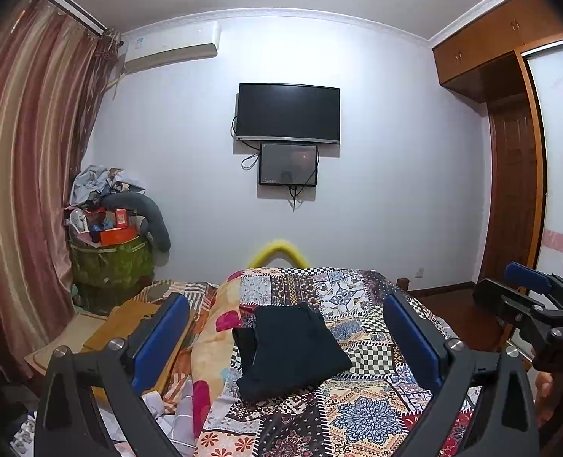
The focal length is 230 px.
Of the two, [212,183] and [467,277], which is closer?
[212,183]

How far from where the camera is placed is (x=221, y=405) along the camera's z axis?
1.310 feet

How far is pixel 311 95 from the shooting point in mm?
1458

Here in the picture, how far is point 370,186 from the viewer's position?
1664 millimetres

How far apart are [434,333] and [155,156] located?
1899 millimetres

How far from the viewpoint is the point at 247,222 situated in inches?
65.88

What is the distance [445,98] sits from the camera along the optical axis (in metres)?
1.536

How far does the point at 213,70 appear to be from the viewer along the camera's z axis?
1.454 meters

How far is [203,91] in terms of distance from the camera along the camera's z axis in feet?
4.872

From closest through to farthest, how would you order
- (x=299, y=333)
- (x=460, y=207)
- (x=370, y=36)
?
(x=299, y=333)
(x=370, y=36)
(x=460, y=207)

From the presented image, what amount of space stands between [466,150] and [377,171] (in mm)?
1095

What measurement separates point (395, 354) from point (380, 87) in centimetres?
185.9

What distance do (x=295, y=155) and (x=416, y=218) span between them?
44.69 inches

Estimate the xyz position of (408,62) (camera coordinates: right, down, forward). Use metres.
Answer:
(1.132, -1.500, 1.466)

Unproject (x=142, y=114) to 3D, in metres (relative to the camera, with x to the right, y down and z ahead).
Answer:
(-1.129, -0.921, 1.485)

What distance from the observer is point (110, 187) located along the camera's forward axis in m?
1.342

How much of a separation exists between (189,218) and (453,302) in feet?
7.945

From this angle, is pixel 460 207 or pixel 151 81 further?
pixel 460 207

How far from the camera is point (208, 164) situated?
5.211 feet

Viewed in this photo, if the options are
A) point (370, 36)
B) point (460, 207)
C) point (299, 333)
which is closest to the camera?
point (299, 333)

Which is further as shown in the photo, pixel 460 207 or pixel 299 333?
pixel 460 207

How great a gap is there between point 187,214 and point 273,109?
38.33 inches

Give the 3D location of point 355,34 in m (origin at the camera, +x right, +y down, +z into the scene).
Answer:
(0.626, -1.666, 1.412)
